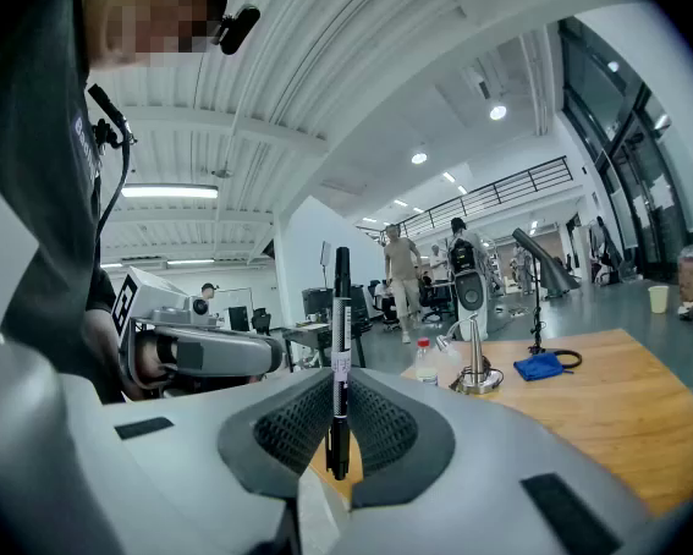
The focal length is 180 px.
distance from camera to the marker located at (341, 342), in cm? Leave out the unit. 10
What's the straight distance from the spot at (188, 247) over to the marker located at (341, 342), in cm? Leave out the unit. 466
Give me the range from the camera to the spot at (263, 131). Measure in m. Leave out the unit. 1.36
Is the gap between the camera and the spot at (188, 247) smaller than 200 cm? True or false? False
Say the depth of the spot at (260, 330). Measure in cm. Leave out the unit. 338
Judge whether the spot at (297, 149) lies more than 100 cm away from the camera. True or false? True
